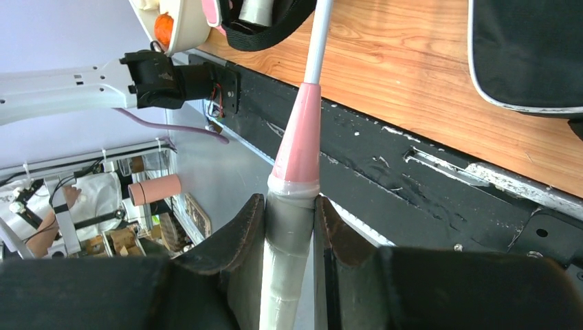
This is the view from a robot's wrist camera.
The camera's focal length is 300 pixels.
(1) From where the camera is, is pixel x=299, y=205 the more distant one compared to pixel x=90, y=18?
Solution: No
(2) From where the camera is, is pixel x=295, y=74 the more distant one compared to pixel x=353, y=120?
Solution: Yes
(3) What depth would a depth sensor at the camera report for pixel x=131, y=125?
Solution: Around 83.0 cm
